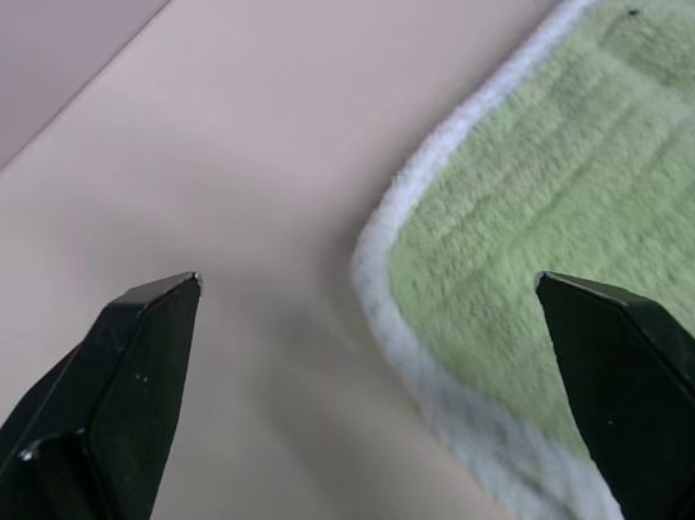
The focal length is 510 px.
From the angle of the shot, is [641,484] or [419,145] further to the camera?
[419,145]

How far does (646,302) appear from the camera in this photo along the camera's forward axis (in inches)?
3.14

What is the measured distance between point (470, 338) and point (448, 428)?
24 millimetres

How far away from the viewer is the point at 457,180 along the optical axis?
0.15m

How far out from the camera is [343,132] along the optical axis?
0.557ft

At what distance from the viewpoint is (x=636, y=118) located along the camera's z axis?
0.504ft

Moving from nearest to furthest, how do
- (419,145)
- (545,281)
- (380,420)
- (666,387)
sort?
(666,387), (545,281), (380,420), (419,145)

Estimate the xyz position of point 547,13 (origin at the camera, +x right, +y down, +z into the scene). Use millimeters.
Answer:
(69, -85, 176)

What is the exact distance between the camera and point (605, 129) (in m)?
0.15

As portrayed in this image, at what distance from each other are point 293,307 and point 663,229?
0.10 meters

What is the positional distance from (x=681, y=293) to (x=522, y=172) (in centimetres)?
5.2

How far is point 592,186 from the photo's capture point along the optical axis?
0.482 ft

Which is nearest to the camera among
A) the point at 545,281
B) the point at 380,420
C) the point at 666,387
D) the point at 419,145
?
the point at 666,387

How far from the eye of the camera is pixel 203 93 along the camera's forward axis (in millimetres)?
186

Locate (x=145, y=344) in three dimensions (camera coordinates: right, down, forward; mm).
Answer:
(-29, 12, 73)

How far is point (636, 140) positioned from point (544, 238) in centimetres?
4.3

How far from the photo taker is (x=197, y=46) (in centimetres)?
19.6

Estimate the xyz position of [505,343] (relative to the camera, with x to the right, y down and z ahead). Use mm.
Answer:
(41, 22, 133)

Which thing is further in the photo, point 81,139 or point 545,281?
point 81,139

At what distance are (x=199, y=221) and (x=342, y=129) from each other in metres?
0.06

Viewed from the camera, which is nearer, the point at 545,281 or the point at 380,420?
the point at 545,281

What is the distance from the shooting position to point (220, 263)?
0.507ft
